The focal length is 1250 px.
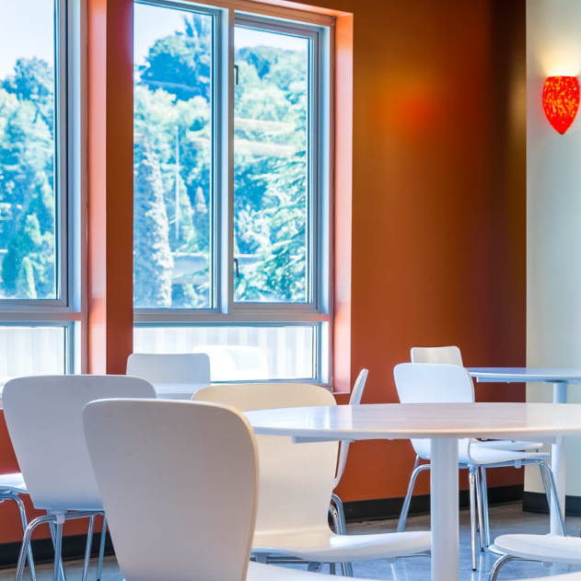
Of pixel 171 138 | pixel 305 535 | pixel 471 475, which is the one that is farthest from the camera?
pixel 171 138

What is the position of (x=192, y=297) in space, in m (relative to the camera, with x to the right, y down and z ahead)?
(-0.46, 0.04, 5.96)

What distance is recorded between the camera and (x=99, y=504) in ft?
11.9

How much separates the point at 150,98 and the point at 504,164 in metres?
2.22

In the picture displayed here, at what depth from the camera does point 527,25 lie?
6651 millimetres

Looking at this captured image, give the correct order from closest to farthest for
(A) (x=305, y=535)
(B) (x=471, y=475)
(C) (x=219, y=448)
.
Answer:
(C) (x=219, y=448)
(A) (x=305, y=535)
(B) (x=471, y=475)

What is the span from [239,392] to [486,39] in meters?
4.40

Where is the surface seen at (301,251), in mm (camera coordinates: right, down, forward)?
(57, -199, 6434)

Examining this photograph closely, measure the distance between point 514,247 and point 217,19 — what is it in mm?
2193

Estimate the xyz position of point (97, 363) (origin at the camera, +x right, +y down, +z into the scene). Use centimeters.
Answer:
(-84, 32, 548)

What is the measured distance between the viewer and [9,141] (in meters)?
5.36

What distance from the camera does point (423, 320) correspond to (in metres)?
6.63

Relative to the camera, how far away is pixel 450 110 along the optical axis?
6772 millimetres

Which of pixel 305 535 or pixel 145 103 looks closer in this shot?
pixel 305 535

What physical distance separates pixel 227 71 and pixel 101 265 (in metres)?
1.25

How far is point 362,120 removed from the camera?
6.38 m

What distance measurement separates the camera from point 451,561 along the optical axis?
8.88ft

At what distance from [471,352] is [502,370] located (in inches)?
66.2

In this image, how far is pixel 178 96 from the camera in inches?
233

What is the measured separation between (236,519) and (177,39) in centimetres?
419

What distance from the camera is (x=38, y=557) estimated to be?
16.8 ft

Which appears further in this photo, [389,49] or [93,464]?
[389,49]

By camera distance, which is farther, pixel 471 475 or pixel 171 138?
pixel 171 138
